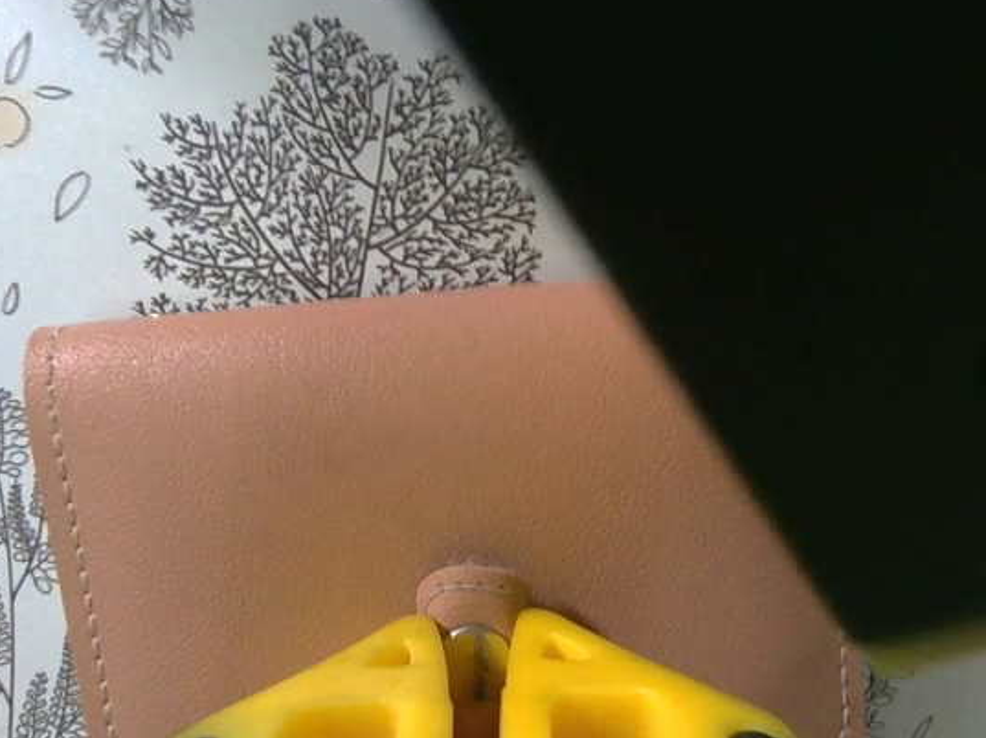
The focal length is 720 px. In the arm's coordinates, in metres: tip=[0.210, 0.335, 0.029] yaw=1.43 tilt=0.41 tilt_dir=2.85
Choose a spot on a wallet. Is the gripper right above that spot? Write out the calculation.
Wallet: pixel (261, 476)
Going straight down, the gripper lands at: (463, 609)
Error right in the picture: about -0.029 m
Error up in the picture: about 0.023 m
Picture right, in the arm's axes = (cos(yaw), sin(yaw)) = (cos(1.43), sin(1.43)) = (0.140, 0.990)
Picture up, in the arm's axes = (-sin(yaw), cos(yaw)) = (-0.990, 0.140)
Move = error right * picture right + error up * picture up = -0.029 * (0.140, 0.990) + 0.023 * (-0.990, 0.140) = (-0.027, -0.025) m
Goal = tip + move = (0.210, 0.335) + (-0.027, -0.025) = (0.183, 0.310) m
Distance to move = sqrt((-0.027)^2 + (-0.025)^2) = 0.037 m
Lined up (within 0.02 m)? 0.037 >= 0.02, so no
